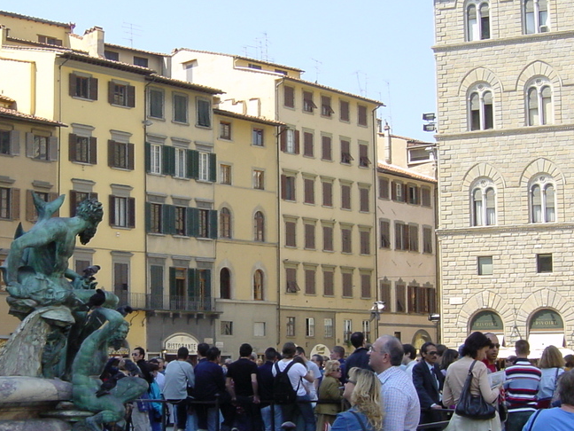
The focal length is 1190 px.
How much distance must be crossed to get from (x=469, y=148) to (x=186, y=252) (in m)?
13.0

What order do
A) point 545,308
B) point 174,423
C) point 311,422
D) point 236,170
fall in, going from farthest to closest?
point 236,170 → point 545,308 → point 174,423 → point 311,422

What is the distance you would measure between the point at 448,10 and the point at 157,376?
1221 inches

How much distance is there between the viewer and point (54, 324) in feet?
30.6

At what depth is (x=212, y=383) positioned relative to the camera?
596 inches

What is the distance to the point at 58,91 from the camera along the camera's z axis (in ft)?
152

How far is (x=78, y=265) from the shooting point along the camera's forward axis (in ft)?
152

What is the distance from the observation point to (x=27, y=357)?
362 inches

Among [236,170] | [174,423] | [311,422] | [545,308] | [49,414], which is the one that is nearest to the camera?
[49,414]

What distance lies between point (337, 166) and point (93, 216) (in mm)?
49954

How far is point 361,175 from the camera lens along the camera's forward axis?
61.3 m

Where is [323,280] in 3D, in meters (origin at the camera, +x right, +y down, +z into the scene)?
(1.79, 3.19, 58.43)

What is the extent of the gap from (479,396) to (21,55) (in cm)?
4159

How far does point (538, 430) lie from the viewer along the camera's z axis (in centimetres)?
572

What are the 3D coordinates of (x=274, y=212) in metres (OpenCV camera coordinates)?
(-0.60, -0.14, 55.81)

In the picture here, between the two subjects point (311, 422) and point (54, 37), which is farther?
point (54, 37)

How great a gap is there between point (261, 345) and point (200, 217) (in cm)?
643

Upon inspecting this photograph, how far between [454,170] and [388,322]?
16.4 metres

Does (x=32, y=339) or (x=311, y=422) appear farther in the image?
(x=311, y=422)

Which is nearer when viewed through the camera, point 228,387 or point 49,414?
point 49,414

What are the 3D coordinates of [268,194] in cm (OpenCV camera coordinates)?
(-85, -97, 5570)

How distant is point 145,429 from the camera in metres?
15.7

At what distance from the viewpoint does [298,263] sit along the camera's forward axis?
187 ft
